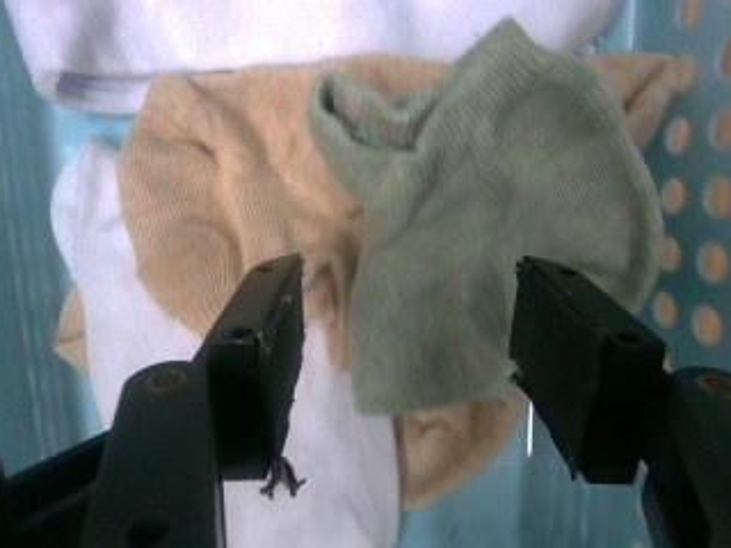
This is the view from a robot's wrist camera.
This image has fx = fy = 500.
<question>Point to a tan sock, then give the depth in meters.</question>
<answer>(222,186), 0.130 m</answer>
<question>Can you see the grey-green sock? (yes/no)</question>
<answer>Yes</answer>
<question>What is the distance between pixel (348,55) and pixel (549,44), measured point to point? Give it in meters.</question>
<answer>0.054 m</answer>
